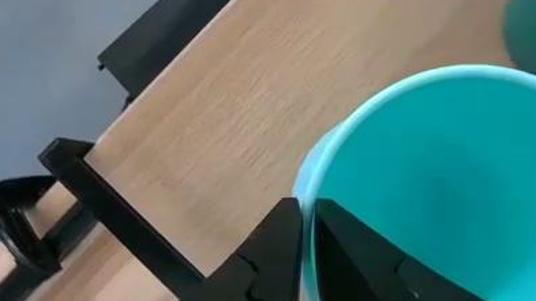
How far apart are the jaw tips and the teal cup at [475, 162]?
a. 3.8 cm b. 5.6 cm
b
